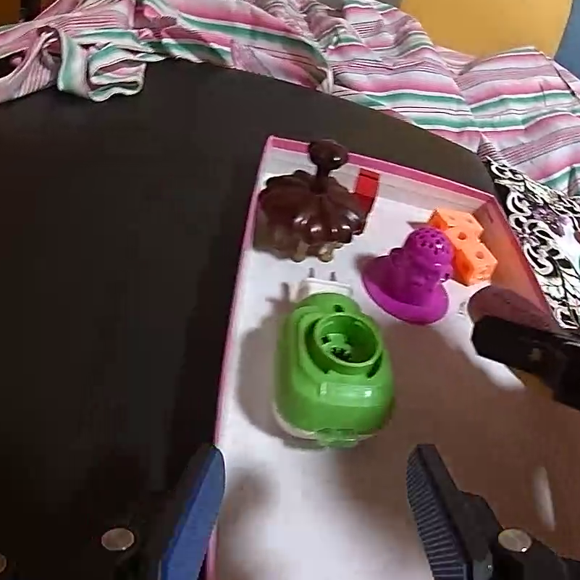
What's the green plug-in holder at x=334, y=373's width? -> roughly 0.047 meters
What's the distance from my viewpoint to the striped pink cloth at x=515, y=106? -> roughly 0.670 meters
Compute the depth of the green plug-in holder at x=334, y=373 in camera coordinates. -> roughly 0.172 meters
